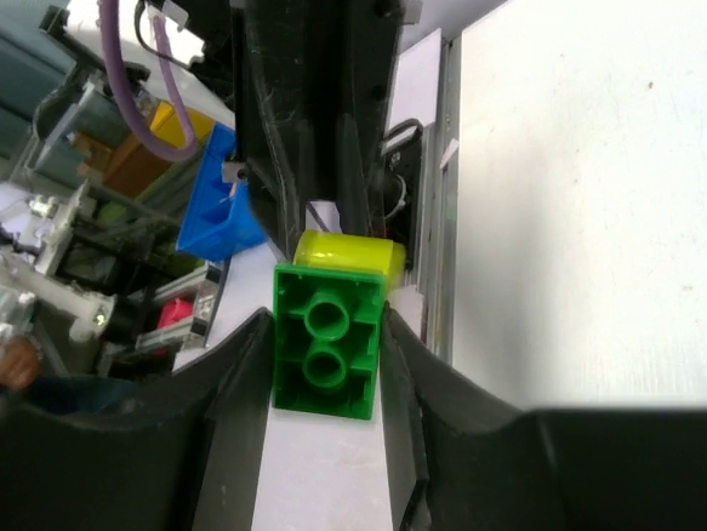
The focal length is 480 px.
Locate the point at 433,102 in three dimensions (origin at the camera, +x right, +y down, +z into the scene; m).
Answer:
(0.110, -0.225, 0.655)

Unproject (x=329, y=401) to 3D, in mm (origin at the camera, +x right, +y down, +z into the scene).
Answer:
(-8, 42, 147)

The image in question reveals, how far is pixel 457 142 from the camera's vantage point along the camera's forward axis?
592 mm

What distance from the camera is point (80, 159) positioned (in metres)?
5.047

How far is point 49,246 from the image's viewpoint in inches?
100.21

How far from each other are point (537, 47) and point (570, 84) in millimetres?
87

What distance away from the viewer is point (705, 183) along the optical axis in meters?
0.361

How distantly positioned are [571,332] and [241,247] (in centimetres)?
65.7

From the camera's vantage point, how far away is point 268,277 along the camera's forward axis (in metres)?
0.805

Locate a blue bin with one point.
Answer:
(223,215)

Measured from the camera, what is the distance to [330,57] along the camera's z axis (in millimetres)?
188

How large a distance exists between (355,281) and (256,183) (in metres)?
0.110

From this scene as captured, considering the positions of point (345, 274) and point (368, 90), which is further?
point (368, 90)

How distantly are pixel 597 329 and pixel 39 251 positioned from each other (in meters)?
3.235

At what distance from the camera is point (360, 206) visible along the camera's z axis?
0.185m

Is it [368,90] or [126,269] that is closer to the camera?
[368,90]

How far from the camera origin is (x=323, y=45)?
0.185 metres

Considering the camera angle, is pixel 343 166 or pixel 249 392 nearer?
pixel 249 392
